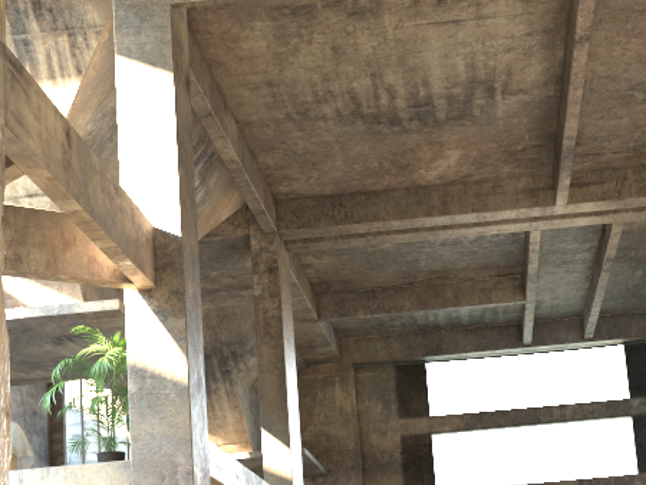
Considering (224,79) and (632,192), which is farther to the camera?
(632,192)

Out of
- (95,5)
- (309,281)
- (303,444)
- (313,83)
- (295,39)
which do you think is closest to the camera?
(95,5)

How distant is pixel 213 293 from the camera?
23911 mm

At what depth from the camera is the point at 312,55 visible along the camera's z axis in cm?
1648

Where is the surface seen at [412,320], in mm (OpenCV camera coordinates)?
(2016, 1750, 28516)

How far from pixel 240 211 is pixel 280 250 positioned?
90 centimetres

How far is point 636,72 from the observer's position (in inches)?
681

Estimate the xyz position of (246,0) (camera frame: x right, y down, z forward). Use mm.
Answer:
(-781, -2516, 14052)

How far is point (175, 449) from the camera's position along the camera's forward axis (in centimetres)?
1251

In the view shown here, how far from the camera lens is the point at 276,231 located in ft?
68.6

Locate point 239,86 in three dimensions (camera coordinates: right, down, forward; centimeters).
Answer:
(-107, -200, 1723)

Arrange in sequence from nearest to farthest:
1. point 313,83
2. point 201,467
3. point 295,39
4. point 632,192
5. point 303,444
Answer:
point 201,467 < point 295,39 < point 313,83 < point 632,192 < point 303,444

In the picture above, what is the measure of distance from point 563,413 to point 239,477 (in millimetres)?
14483

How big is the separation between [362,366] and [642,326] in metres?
6.62

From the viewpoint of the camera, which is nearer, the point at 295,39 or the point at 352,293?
the point at 295,39

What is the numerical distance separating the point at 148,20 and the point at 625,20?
5.89 metres

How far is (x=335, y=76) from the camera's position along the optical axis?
1707 cm

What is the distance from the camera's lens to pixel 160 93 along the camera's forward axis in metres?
13.7

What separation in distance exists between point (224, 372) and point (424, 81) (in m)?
10.4

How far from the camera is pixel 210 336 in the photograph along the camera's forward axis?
1002 inches

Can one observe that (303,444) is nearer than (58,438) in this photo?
No

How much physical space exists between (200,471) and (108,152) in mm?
5218

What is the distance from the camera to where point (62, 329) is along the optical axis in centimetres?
1599
